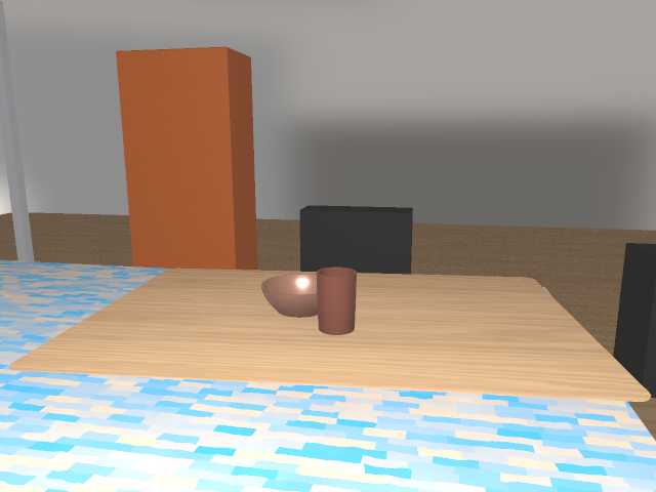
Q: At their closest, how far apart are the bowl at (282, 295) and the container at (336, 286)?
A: around 0.9 centimetres
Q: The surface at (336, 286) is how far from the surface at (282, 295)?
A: around 7.6 centimetres
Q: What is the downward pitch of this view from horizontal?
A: around 12 degrees
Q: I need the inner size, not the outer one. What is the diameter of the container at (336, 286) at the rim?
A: around 3.8 centimetres
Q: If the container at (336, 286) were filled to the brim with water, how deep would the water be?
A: around 6.0 centimetres
